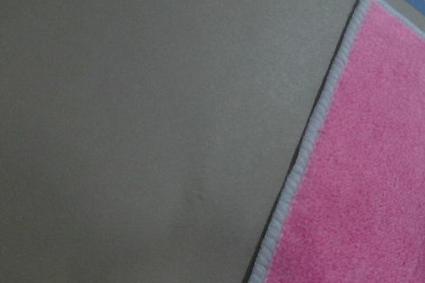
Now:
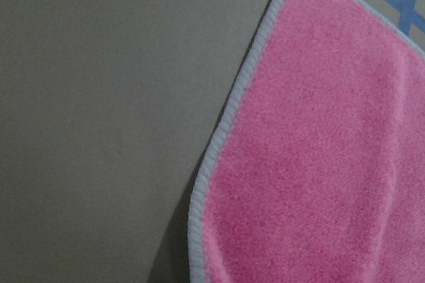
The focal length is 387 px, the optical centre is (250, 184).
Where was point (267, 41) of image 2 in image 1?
[339, 82]
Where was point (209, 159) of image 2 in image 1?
[283, 203]
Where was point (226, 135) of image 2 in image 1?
[301, 178]
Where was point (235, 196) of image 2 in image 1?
[309, 240]
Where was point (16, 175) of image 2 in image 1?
[108, 223]
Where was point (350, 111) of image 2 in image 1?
[417, 150]
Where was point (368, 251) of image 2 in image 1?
out of view
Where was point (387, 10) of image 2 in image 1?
out of view
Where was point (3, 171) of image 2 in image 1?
[97, 219]
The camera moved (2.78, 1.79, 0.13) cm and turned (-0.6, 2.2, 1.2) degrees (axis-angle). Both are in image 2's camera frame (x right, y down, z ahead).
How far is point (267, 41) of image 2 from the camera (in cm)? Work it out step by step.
Match in image 1: (339, 82)
Lens distortion: small
Without the rotation = (339, 82) rotated by (0.6, -2.2, -1.2) degrees = (322, 77)
Shift in x = 322 - 267 = 55 px
Pixels from centre = 322 - 250 = 72 px
Depth = (focal length * move right - pixels from centre * move ahead) / shift = (387 * 2.78 - 72 * 0.13) / 55 = (1075.86 - 9.36) / 55 = 1066.5 / 55 = 19.4 cm
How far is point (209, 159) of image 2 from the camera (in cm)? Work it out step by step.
Match in image 1: (283, 203)
Lens distortion: small
Without the rotation = (283, 203) rotated by (0.6, -2.2, -1.2) degrees = (268, 198)
Shift in x = 268 - 209 = 59 px
Pixels from centre = 268 - 250 = 18 px
Depth = (focal length * move right - pixels from centre * move ahead) / shift = (387 * 2.78 - 18 * 0.13) / 59 = (1075.86 - 2.34) / 59 = 1073.52 / 59 = 18.2 cm
